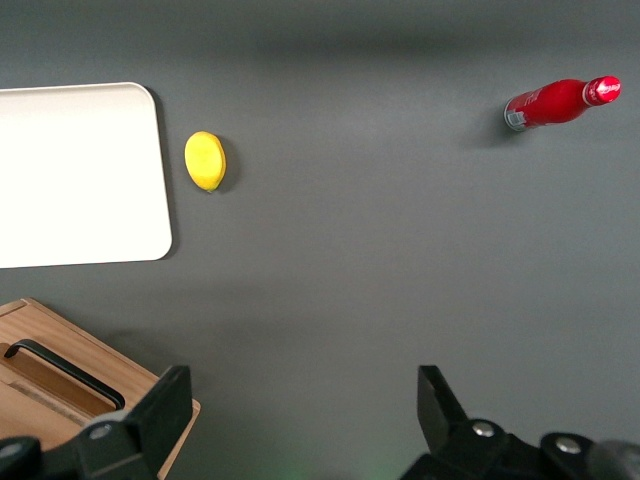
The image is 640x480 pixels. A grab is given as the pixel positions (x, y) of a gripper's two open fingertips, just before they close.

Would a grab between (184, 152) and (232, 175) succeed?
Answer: Yes

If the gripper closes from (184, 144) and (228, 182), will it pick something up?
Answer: Yes

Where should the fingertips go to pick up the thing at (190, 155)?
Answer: [[184, 142], [233, 178]]

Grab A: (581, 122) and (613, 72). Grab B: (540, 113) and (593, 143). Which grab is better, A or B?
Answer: A

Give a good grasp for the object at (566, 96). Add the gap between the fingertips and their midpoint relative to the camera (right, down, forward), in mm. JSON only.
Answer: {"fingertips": [[580, 73], [586, 118]], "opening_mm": 50, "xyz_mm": [291, -162, 429]}

